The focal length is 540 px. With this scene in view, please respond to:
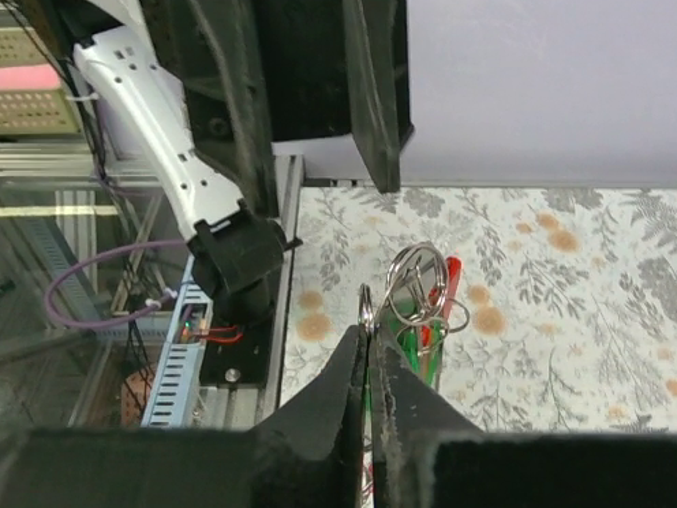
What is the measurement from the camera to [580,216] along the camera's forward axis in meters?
0.731

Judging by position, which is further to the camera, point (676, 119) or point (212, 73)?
point (676, 119)

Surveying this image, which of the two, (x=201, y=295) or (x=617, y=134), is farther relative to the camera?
(x=617, y=134)

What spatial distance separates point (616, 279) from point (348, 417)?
0.661m

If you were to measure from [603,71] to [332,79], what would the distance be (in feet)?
2.172

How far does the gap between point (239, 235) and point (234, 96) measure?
1.244 ft

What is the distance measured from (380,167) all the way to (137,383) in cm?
51.4

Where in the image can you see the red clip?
(453, 275)

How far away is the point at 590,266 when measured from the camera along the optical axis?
664 millimetres

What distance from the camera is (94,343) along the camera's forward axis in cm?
61.4

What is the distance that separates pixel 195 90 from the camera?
0.616ft

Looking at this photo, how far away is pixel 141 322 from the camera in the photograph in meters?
0.626

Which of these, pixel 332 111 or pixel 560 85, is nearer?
pixel 332 111

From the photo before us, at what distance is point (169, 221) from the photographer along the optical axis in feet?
2.514

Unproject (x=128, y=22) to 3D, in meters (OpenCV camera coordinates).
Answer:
(-0.139, -0.154, 0.366)

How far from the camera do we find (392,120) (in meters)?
0.142

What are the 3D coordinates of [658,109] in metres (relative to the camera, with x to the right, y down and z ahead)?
(0.467, -0.211, 0.752)

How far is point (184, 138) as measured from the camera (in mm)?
502
